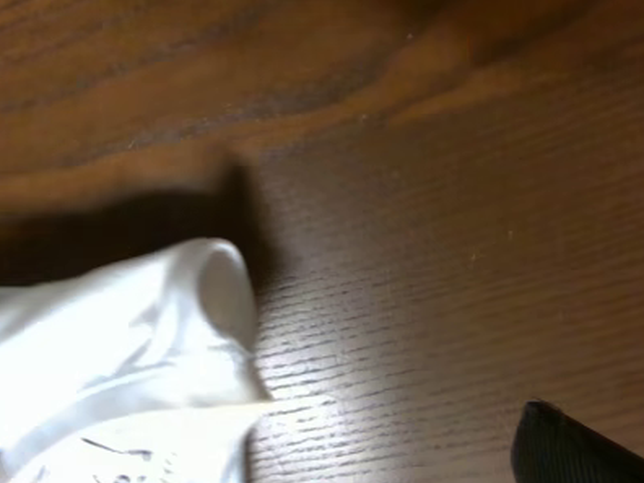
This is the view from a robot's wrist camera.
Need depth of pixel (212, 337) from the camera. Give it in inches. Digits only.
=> 6.6
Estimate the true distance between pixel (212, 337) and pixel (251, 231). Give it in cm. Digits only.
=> 5.0
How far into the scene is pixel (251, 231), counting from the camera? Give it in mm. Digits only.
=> 202
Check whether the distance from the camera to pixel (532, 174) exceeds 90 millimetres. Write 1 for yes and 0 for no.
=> 1
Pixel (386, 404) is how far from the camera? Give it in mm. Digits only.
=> 221
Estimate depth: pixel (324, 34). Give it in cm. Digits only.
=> 18.4
